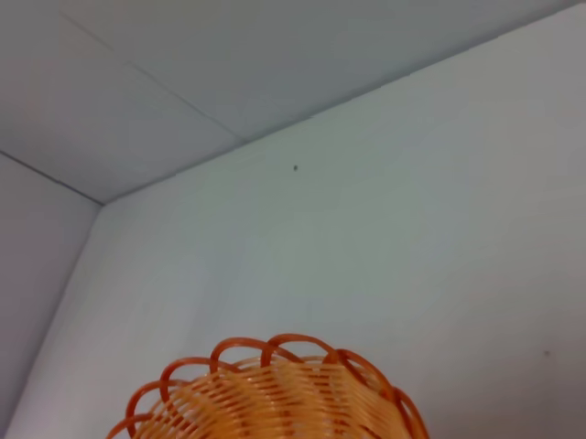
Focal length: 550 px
Query: Guess how far the surface at (526, 141) is from the lens.
Result: about 35.8 cm
Query: Which is the more distant of the surface at (60, 66) and the surface at (451, 363)?
Result: the surface at (60, 66)
Query: How far is the surface at (451, 363) to the surface at (526, 141)?
Result: about 15.0 cm
Query: Is the surface at (3, 169) in excess of 140 cm from the lens? True or false?
Result: false
Query: Estimate the distance from the camera to the surface at (23, 282).
Result: about 85.0 cm
Query: Which has the larger distance to the camera, the surface at (126, 52) or the surface at (344, 321)?
Result: the surface at (126, 52)
